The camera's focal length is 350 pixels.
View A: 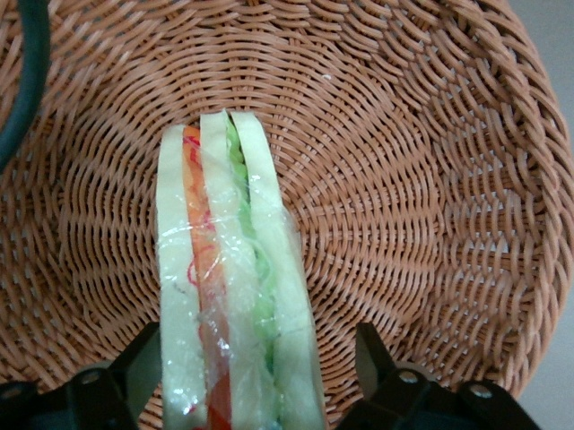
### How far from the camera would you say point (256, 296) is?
12 centimeters.

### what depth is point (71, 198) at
19 centimeters.

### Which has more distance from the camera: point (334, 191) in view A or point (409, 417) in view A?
Point (334, 191) in view A.

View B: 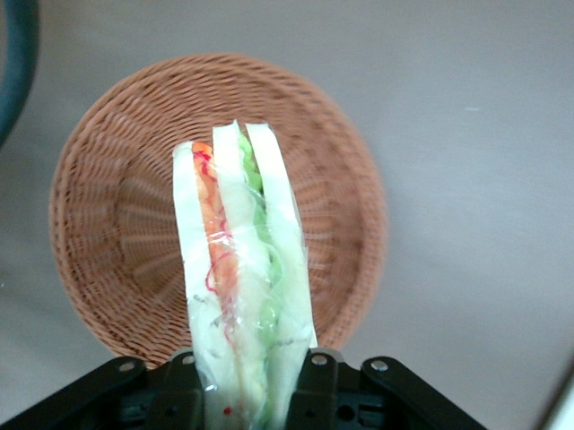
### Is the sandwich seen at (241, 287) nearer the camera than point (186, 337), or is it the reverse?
The sandwich seen at (241, 287).

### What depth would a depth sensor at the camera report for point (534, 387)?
34 centimeters.

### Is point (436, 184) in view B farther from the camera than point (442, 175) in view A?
Yep.

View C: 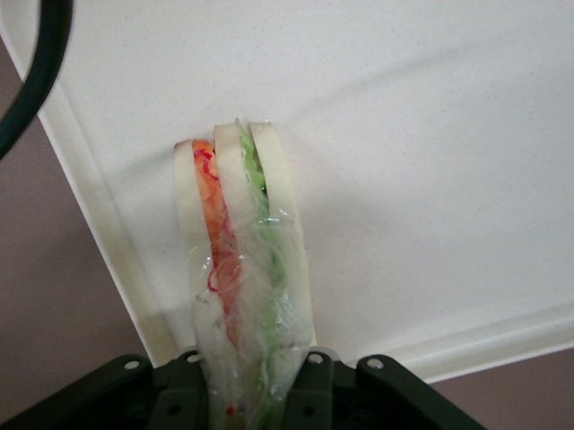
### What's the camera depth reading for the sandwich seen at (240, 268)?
12 centimeters.

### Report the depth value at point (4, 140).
18 centimeters.

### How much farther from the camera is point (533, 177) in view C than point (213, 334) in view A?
7 centimeters.

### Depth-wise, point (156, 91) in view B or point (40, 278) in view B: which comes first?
Point (156, 91) in view B.

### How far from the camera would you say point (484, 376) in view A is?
17 centimeters.

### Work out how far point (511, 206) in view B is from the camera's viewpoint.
32 centimeters.

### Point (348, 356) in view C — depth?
20 centimeters.

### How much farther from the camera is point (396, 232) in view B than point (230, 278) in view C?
22 centimeters.

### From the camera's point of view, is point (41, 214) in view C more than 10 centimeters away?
Yep.

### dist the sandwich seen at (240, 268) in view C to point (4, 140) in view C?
16 centimeters.

